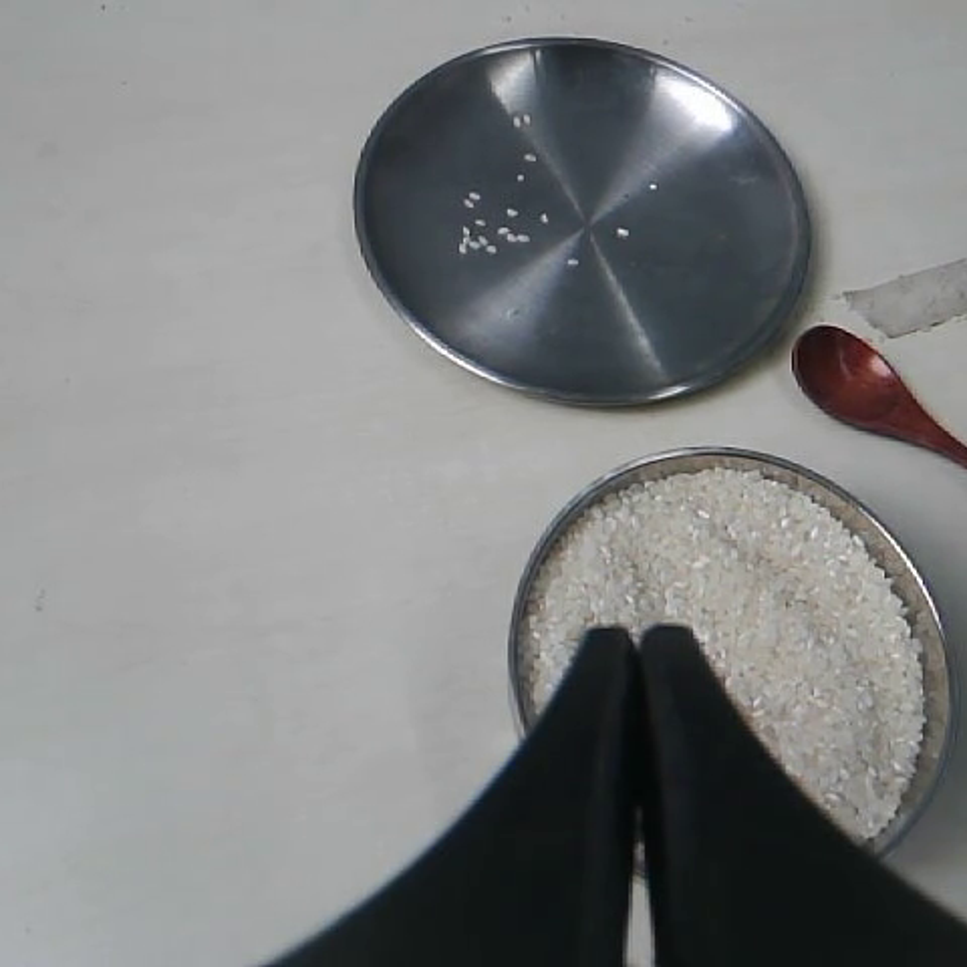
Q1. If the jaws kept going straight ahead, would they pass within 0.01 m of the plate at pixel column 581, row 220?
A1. no

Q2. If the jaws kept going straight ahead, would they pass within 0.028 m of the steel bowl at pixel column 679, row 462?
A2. no

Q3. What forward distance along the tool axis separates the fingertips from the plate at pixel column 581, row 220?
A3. Looks like 35.5 cm.

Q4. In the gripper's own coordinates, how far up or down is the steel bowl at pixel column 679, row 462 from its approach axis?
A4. The gripper's vertical error to the steel bowl at pixel column 679, row 462, expressed in its own frame, is 5.3 cm down.

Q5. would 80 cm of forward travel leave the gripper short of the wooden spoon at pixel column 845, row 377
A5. no

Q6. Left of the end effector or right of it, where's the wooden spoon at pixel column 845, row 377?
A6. Right, judging by the image.

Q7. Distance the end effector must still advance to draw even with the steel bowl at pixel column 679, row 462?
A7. It's 20.8 cm.

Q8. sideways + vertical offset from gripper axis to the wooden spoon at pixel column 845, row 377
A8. Move the gripper 9.4 cm to the right and 5.5 cm down.

